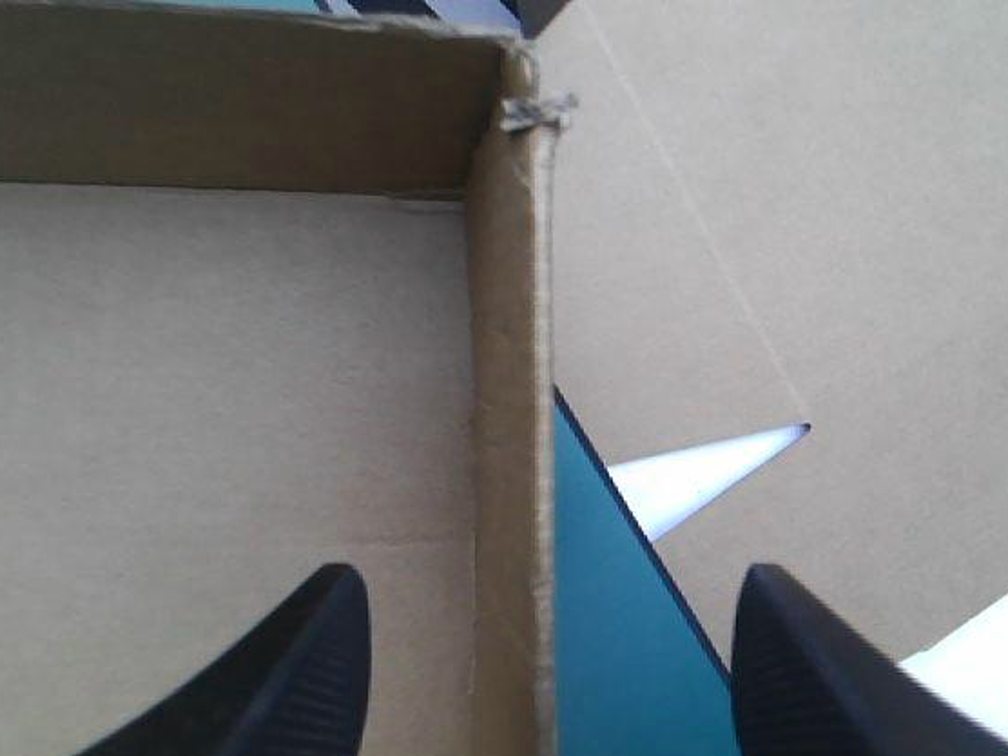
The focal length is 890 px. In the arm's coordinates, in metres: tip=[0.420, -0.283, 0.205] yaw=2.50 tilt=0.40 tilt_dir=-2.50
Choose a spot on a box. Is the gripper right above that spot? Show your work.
Box: at (256, 234)
Where the gripper would land: (486, 517)
Gap right in the picture ≈ -0.063 m
Gap up in the picture ≈ 0.076 m
Picture right, in the arm's axes = (cos(yaw), sin(yaw)) = (cos(2.50), sin(2.50)) = (-0.801, 0.598)
Picture up, in the arm's axes = (-sin(yaw), cos(yaw)) = (-0.598, -0.801)
Move = gap right · picture right + gap up · picture up = -0.063 · (-0.801, 0.598) + 0.076 · (-0.598, -0.801) = (0.005, -0.099) m
New position = tip + move = (0.420, -0.283) + (0.005, -0.099) = (0.425, -0.382) m
Length of the move = √(0.005² + (-0.099)²) = 0.099 m
Lined up (within 0.02 m)? 0.099 ≥ 0.02, so no
